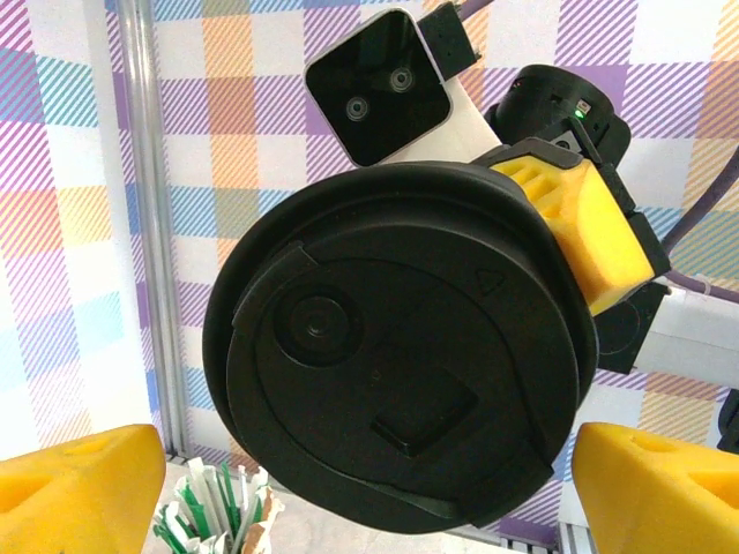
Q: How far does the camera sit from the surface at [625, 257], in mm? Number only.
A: 98
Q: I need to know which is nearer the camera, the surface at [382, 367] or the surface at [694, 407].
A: surface at [382, 367]
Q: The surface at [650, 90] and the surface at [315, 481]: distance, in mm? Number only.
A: 661
